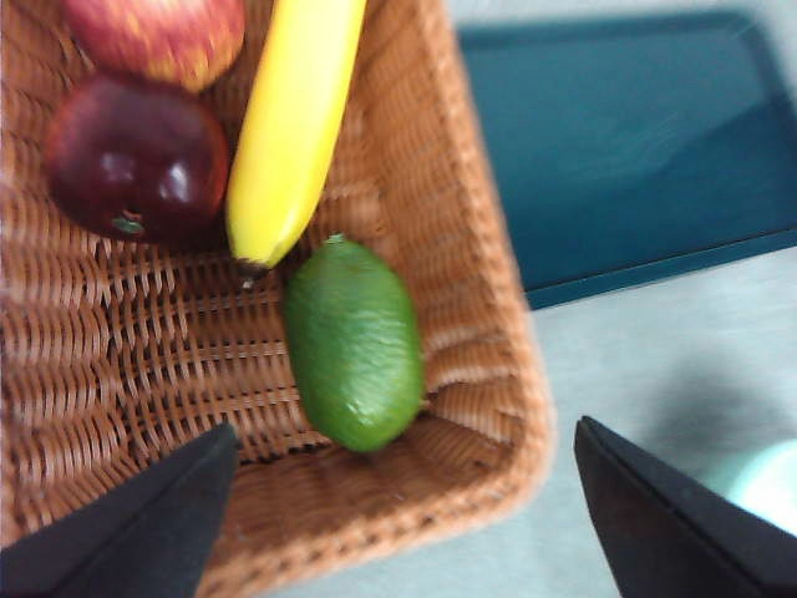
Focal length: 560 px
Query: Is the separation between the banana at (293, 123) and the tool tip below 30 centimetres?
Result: Yes.
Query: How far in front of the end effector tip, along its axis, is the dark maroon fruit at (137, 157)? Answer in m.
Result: 0.097 metres or so.
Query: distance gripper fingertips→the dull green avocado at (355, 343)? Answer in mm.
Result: That's about 87 millimetres.
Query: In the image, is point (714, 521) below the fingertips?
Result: Yes.
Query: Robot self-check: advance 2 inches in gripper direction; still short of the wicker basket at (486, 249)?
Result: Yes.
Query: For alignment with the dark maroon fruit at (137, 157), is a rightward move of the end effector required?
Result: No.
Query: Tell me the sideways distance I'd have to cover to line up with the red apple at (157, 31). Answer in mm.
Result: That's 92 millimetres to the left.
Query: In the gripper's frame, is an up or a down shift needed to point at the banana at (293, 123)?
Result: In the tool frame, the vertical direction toward the banana at (293, 123) is up.
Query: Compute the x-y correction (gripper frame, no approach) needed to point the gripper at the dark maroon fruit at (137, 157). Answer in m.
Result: Go 0.095 metres to the left and 0.048 metres up.
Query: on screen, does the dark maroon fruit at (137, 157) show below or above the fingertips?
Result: The dark maroon fruit at (137, 157) appears above the fingertips in the 2D image.
